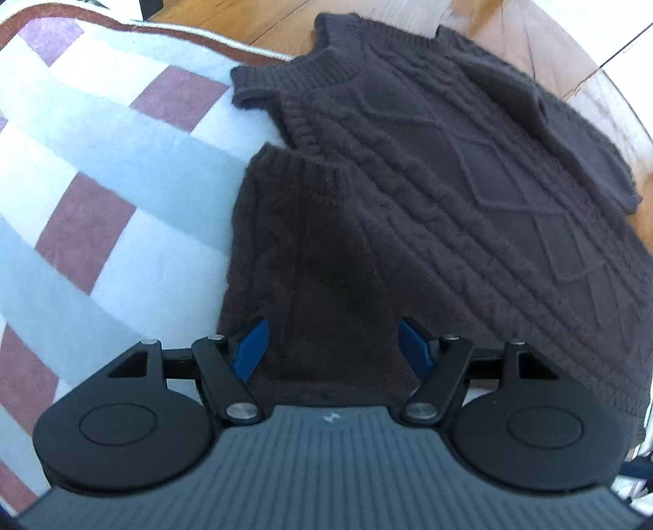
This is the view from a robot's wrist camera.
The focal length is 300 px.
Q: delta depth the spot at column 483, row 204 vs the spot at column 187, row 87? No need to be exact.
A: About 4 cm.
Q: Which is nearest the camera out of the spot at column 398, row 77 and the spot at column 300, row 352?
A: The spot at column 300, row 352.
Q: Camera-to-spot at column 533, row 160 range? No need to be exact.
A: About 27 cm.
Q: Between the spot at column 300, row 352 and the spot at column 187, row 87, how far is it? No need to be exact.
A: About 22 cm.
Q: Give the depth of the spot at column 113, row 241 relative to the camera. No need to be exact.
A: About 16 cm.
